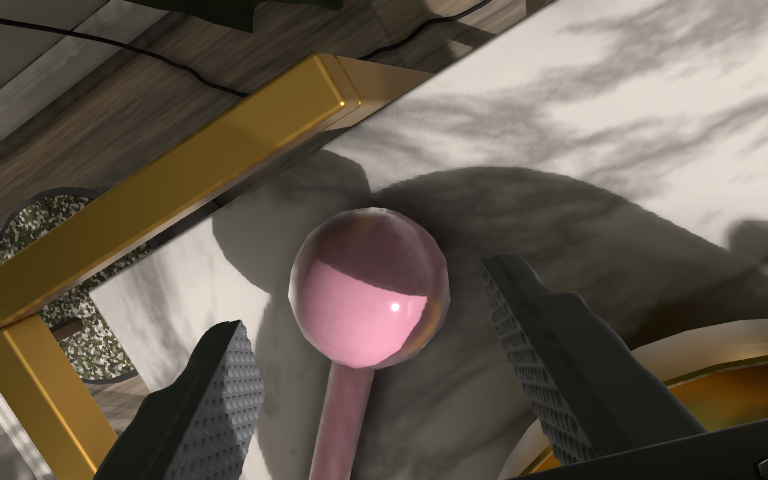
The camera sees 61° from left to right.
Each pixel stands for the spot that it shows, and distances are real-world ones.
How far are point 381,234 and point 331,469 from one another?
0.101 metres

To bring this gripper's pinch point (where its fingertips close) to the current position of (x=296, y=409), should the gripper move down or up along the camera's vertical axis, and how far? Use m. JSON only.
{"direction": "down", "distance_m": 0.045}

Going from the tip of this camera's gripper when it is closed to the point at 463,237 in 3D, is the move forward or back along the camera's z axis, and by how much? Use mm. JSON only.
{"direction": "forward", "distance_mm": 51}

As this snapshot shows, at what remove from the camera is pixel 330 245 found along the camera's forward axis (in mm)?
200

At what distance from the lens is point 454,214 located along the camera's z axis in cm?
23.4

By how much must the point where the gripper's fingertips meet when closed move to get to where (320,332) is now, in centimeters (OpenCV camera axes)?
(-1.6, 0.4, 1.6)

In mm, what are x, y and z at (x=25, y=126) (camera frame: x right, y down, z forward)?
(-560, -177, 1014)

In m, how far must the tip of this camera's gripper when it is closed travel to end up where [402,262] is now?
0.023

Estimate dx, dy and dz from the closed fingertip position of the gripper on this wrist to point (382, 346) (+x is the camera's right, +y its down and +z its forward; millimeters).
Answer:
(3, 8, 15)

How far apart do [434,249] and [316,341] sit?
48mm

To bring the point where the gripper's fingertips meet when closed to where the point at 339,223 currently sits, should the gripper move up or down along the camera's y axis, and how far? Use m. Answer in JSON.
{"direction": "up", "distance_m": 0.030}

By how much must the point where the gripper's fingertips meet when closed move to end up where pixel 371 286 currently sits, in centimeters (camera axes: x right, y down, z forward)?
(0.0, -1.1, 0.8)

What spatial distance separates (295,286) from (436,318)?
0.151 feet

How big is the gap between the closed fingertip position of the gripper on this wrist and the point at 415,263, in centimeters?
2.6

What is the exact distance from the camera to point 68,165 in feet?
3.383

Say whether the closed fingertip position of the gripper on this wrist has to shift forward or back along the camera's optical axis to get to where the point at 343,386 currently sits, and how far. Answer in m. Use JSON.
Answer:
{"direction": "forward", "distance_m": 0.044}

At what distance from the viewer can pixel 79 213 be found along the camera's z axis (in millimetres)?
207

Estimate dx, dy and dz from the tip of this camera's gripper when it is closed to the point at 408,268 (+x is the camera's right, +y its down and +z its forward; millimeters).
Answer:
(11, -16, 12)

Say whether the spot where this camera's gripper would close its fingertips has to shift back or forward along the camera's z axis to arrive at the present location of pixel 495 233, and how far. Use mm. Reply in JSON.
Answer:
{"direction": "forward", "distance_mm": 48}

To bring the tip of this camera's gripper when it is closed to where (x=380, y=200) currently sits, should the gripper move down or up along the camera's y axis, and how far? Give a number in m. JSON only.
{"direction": "up", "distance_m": 0.039}
